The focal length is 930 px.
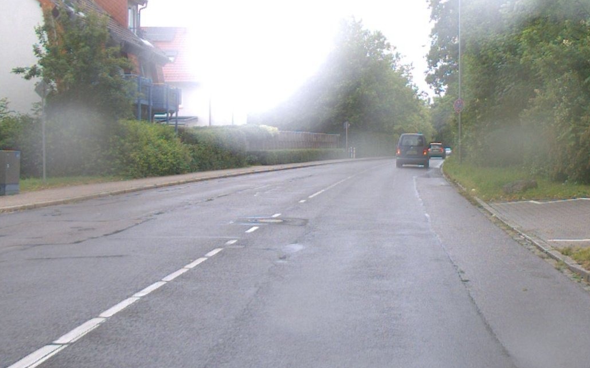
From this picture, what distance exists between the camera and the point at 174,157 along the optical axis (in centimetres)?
3914

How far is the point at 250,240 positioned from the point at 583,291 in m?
5.84

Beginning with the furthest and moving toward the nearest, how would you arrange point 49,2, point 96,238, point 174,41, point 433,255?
point 174,41
point 49,2
point 96,238
point 433,255

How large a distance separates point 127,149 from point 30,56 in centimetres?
620

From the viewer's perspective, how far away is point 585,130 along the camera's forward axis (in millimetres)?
22452

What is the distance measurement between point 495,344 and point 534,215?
11.7 m

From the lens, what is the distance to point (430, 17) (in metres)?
69.4

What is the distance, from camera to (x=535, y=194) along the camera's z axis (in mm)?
22022

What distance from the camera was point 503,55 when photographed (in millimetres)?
31167

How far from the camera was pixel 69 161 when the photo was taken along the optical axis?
3445 cm

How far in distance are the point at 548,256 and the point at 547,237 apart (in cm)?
235

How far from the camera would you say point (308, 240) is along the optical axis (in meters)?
14.3

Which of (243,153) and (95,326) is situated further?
(243,153)

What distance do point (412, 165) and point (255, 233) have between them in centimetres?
3622

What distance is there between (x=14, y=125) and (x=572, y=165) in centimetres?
2129

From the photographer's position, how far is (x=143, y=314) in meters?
8.21

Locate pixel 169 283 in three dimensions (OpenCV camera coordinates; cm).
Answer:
(-128, 97, 983)

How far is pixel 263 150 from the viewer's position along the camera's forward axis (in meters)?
55.6

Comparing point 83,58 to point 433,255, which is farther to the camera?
point 83,58

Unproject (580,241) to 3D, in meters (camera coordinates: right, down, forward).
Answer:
(4.23, 0.83, 13.49)

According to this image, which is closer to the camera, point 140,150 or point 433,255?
point 433,255

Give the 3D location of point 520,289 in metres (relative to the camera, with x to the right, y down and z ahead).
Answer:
(2.32, 1.04, 9.45)

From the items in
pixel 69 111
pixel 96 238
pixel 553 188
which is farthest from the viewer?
pixel 69 111
